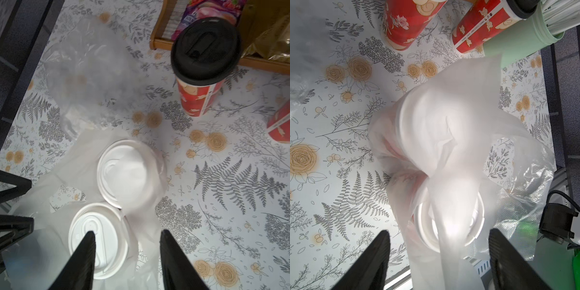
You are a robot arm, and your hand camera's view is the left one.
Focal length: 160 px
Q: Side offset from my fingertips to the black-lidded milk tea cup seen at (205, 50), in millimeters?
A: 101 mm to the right
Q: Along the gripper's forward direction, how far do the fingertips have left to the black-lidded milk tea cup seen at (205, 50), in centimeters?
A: around 17.7 cm
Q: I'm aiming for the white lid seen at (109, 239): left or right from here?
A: left
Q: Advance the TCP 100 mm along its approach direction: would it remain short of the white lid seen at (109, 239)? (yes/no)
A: no
